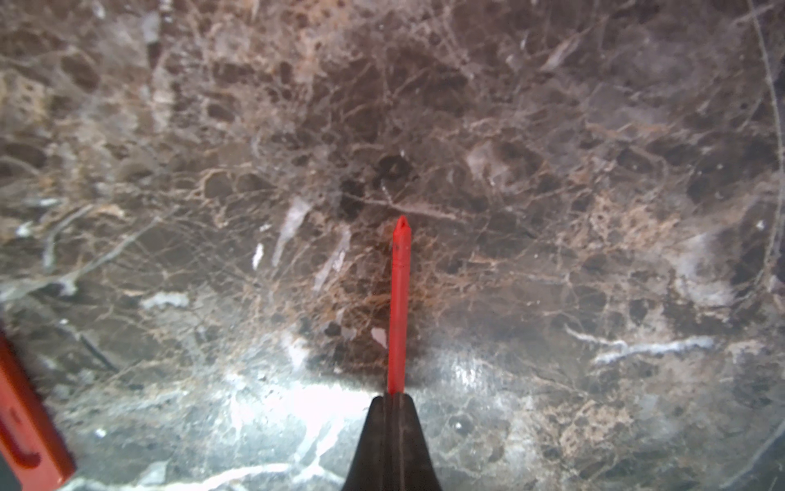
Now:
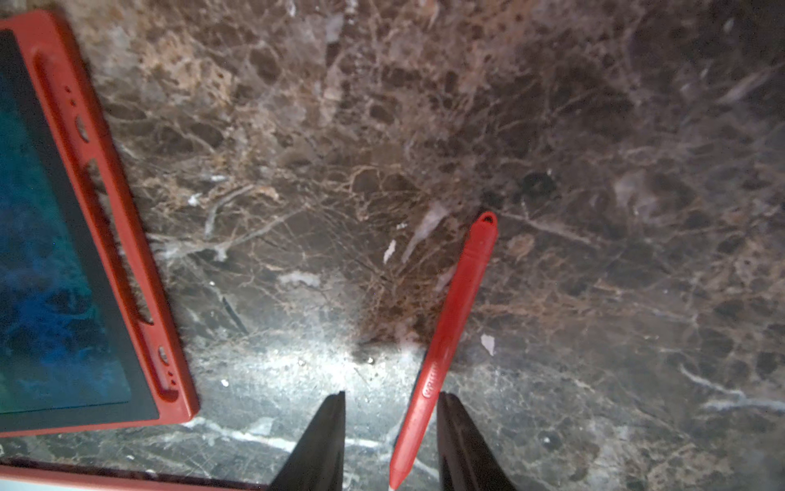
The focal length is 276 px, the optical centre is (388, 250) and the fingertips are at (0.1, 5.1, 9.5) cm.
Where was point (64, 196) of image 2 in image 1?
out of view
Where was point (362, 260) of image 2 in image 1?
[230, 269]
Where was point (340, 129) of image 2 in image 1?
[178, 133]
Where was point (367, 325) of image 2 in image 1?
[250, 338]
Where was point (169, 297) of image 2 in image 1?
[13, 346]
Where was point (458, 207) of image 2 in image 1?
[320, 199]
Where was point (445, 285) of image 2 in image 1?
[323, 283]
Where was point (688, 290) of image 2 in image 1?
[555, 251]
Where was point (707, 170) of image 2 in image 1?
[547, 135]
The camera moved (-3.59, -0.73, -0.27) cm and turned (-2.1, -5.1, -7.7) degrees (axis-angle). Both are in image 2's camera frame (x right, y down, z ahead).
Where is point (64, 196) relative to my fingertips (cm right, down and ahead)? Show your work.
Same point in image 1: out of view, so can't triangulate
Estimated depth ≈ 10.0 cm
Right of the camera = (x − centre x) × depth ÷ focal length = (64 − 388) × 10.0 ÷ 276 = -11.7 cm
Down from the camera = (y − centre y) × depth ÷ focal length = (196 − 250) × 10.0 ÷ 276 = -2.0 cm
Offset = (right, down, depth) − fingertips = (-11.7, -2.0, 10.0) − (0.1, 5.1, 9.5) = (-11.8, -7.1, 0.5) cm
If I closed now, would that point be between the fingertips? no
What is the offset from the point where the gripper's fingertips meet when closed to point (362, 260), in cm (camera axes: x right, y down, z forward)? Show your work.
Same point in image 1: (230, 269)
Lens distortion: small
With the camera's turn undone = (230, 269) rotated by (2.1, 5.1, 7.7) degrees = (261, 239)
Parallax in x = 261 − 362 = -101 px
Pixels from centre = 261 − 388 = -127 px
Depth = (focal length × move right − pixels from centre × move ahead) ÷ parallax = (276 × (-3.59) − (-127) × (-0.27)) ÷ (-101) = (-990.84 − 34.29) ÷ (-101) = -1025.13 ÷ (-101) = 10.1 cm
Right of the camera = (x − centre x) × depth ÷ focal length = (362 − 388) × 10.1 ÷ 276 = -1.0 cm
Down from the camera = (y − centre y) × depth ÷ focal length = (260 − 250) × 10.1 ÷ 276 = 0.4 cm
Offset = (right, down, depth) − fingertips = (-1.0, 0.4, 10.1) − (0.1, 5.1, 9.5) = (-1.1, -4.7, 0.6) cm
If I closed now, would that point be between the fingertips? no
